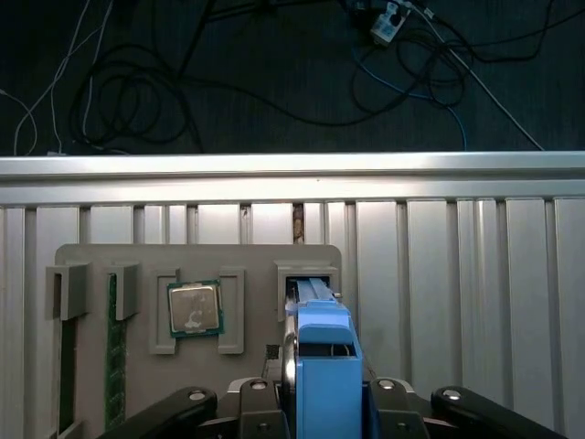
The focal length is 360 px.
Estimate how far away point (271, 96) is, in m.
1.139
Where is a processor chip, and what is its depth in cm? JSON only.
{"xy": [194, 301], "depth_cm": 24.8}
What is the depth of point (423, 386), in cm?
27.3
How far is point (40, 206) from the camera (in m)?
0.268
